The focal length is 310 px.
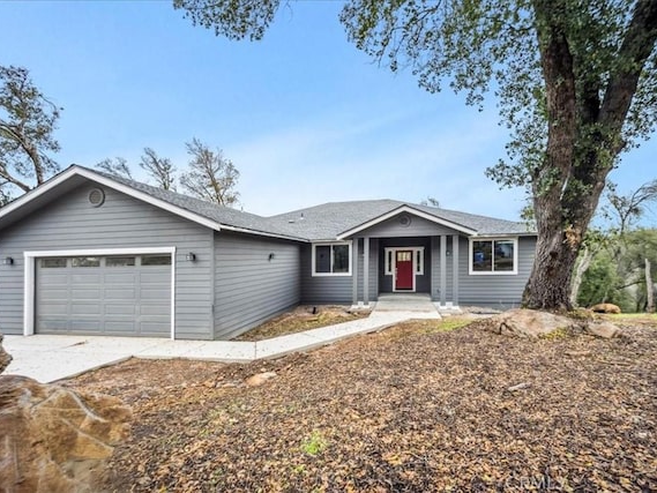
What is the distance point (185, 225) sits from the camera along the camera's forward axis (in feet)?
24.4

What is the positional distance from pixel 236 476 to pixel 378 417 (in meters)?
1.31

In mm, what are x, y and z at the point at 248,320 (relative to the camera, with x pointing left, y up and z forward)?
(2176, -2045, 8711)

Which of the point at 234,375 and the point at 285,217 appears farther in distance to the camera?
the point at 285,217

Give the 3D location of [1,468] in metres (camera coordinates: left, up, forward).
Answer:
(2.05, -1.40, 2.07)

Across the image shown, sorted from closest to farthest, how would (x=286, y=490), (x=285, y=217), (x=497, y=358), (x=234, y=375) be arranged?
(x=286, y=490)
(x=497, y=358)
(x=234, y=375)
(x=285, y=217)

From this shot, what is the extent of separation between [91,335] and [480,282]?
39.3ft

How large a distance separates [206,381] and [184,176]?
22.1 m

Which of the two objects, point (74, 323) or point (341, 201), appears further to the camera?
point (341, 201)

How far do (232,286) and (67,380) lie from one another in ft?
11.6

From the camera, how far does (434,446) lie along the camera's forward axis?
7.90 ft

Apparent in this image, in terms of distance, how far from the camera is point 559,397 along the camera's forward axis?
116 inches

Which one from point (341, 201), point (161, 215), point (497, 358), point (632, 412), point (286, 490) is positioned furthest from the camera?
point (341, 201)

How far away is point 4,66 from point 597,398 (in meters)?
22.8

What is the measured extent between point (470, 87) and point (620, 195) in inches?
638

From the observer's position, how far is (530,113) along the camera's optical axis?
632 cm

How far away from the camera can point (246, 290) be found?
8.73 meters

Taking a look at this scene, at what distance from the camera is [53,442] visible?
2293 mm

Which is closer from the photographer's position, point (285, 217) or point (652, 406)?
point (652, 406)

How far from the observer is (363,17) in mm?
5601

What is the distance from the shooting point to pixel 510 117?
6.47 metres

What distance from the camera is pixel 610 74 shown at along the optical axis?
190 inches

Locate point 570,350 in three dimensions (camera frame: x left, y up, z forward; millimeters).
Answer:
(-3399, -1457, 4178)
